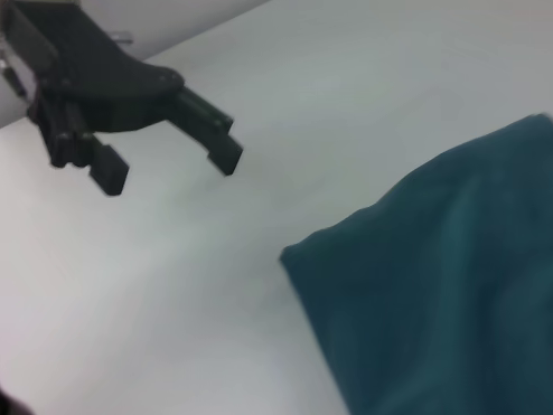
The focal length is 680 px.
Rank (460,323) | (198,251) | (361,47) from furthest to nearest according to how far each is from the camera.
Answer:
1. (361,47)
2. (198,251)
3. (460,323)

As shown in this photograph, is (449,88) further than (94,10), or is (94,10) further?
(94,10)

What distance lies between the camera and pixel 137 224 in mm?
569

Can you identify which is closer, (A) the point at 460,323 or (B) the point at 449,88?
(A) the point at 460,323

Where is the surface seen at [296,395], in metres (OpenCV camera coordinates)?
(0.011, 0.109, 0.394)

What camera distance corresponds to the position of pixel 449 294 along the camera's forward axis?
1.348ft

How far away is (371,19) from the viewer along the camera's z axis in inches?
27.78

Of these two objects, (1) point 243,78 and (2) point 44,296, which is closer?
(2) point 44,296

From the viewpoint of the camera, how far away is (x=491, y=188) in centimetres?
46.3

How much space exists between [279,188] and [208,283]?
0.339ft

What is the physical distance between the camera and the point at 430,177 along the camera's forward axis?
19.35 inches

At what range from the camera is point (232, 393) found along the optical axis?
1.343ft

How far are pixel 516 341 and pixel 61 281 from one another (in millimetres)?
348

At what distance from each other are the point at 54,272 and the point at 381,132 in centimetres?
28.8

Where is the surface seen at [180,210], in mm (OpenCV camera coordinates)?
(-79, 3, 565)

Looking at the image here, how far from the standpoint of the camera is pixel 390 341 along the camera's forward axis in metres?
0.404

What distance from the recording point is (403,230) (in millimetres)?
461

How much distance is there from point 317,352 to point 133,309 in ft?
0.499

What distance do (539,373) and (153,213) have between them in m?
0.334

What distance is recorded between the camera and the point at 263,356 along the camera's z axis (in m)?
0.422

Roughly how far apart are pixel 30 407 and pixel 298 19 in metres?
0.491

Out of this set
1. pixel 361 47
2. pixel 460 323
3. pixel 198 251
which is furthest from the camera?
pixel 361 47

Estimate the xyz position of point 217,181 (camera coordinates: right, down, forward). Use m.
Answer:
(-0.050, -0.022, 0.580)
